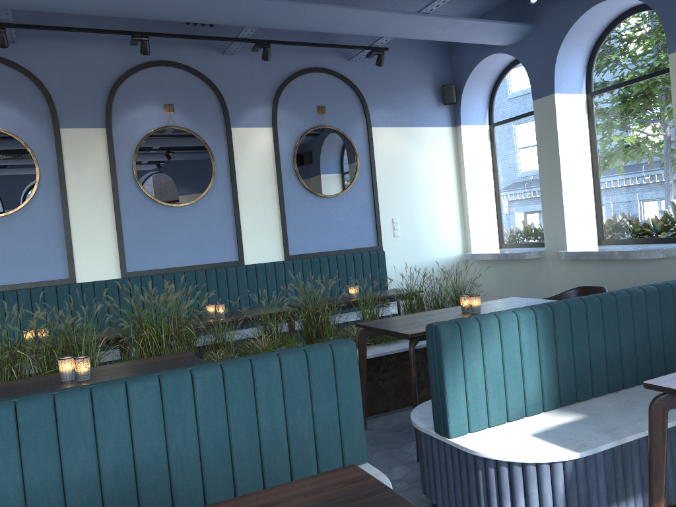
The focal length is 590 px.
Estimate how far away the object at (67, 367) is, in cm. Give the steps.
Edges: (65, 356), (68, 381)
Physical size ≈ 13.1 cm
Size in pixels = √((68 − 65)² + (381 − 356)²) = 25 px
Depth = focal length × physical size / size in pixels = 590 × 13.1 / 25 = 309.2 cm
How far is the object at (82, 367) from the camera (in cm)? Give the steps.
Edges: (81, 355), (84, 381)
Physical size ≈ 13.3 cm
Size in pixels = √((84 − 81)² + (381 − 355)²) = 26 px
Depth = focal length × physical size / size in pixels = 590 × 13.3 / 26 = 301.8 cm
